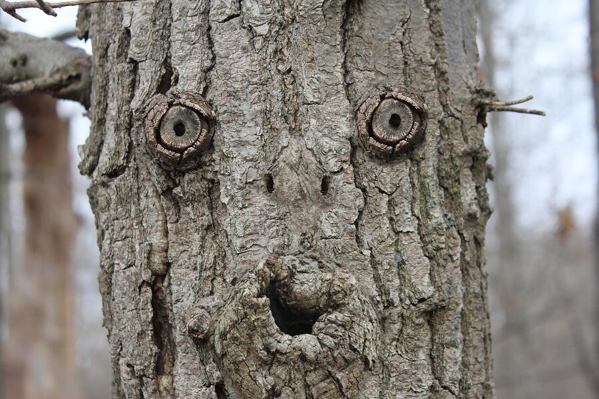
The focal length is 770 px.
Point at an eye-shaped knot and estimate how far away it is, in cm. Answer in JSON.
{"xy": [178, 128], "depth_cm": 63.9}
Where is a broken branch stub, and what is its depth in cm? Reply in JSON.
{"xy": [391, 121], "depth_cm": 64.5}
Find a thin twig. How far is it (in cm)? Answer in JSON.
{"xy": [508, 107], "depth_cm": 73.3}
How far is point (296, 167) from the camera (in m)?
0.643
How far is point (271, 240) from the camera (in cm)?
63.6
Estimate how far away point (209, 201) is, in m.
0.649
